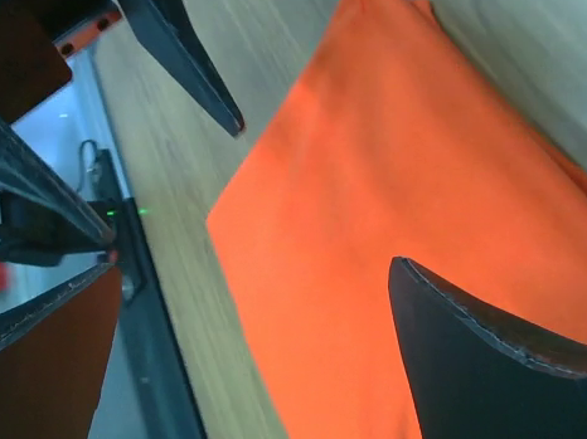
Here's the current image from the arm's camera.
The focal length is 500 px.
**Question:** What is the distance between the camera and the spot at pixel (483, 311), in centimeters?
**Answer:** 10.2 cm

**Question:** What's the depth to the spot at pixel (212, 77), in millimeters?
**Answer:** 189 mm

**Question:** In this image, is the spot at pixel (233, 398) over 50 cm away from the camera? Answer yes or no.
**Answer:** no

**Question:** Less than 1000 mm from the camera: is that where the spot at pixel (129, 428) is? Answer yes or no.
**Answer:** yes

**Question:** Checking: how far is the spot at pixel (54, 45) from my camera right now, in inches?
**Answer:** 8.0 in

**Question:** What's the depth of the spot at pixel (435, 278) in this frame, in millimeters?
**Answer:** 125 mm

